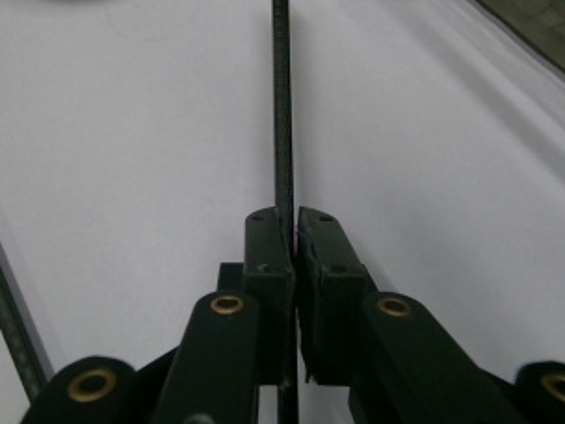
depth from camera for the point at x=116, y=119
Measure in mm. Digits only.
140

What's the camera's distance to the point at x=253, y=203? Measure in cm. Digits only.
12.8

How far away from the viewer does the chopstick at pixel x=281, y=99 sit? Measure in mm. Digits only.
116

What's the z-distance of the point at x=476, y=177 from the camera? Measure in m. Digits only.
0.133

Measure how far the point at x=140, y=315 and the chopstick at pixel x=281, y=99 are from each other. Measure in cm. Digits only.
7.5

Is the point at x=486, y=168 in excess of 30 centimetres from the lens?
Nope.

